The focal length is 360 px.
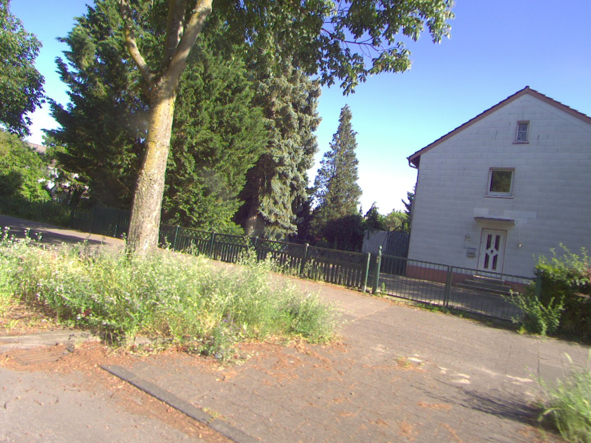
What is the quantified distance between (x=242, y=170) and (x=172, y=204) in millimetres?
3005

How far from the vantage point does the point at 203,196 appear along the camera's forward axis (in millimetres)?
14227

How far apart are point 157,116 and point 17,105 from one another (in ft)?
52.1

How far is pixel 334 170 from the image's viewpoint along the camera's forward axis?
95.9 feet

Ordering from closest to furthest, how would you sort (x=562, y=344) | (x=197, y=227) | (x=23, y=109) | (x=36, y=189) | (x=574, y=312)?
(x=562, y=344) → (x=574, y=312) → (x=197, y=227) → (x=23, y=109) → (x=36, y=189)

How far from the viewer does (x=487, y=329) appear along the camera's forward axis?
7163mm

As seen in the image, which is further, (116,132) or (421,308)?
(116,132)

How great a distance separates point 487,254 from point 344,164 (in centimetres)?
1465

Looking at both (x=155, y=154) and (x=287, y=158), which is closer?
(x=155, y=154)

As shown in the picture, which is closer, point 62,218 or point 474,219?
point 474,219

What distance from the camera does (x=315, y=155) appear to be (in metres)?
21.8

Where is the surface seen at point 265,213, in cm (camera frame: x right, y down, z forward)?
(-164, -38, 1987)

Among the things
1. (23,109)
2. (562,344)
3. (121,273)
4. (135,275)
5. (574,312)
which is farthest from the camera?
(23,109)

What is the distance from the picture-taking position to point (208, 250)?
1260 cm

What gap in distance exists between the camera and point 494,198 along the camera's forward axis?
16.2 metres

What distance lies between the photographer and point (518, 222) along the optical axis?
15.6 metres

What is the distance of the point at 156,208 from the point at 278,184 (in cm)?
1430

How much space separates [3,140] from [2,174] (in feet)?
20.7

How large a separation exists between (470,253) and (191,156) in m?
13.2

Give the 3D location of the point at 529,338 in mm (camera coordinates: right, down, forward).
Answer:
(4448, 2143, 6850)

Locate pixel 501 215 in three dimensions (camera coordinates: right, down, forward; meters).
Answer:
(9.07, -0.26, 16.00)

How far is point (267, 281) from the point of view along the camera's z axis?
5288 mm

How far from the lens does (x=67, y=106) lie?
13738mm
